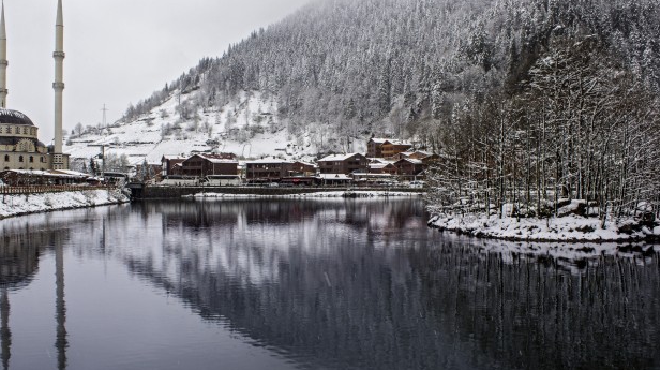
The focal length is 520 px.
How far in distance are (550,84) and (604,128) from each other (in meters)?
5.45

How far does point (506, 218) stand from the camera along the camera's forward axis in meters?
43.8

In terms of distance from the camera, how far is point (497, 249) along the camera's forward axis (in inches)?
1417

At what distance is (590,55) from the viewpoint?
138 ft

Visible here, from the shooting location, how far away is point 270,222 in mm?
59705

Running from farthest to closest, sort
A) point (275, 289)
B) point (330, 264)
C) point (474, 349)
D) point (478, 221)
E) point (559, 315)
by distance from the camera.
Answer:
point (478, 221) > point (330, 264) > point (275, 289) > point (559, 315) > point (474, 349)

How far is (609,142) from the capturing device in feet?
130

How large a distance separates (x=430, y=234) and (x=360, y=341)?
29.5 metres

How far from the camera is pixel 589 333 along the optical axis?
18.1 m

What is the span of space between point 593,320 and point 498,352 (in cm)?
566

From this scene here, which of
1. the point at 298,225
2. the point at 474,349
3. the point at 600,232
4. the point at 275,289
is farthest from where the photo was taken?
the point at 298,225

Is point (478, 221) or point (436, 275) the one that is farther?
point (478, 221)

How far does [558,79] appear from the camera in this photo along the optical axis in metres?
42.1

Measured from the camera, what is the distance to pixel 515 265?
2983 cm

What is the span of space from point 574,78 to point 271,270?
28.8m

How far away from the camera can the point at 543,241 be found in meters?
38.4

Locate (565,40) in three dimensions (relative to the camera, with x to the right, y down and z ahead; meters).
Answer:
(19.00, -11.71, 43.02)

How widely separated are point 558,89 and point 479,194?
40.8ft

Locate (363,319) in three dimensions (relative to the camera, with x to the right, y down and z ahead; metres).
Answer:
(1.25, 5.01, 19.73)

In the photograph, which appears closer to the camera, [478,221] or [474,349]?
[474,349]

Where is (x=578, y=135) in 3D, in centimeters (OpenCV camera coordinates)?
(1816, -362, 3914)

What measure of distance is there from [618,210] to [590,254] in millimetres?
9575
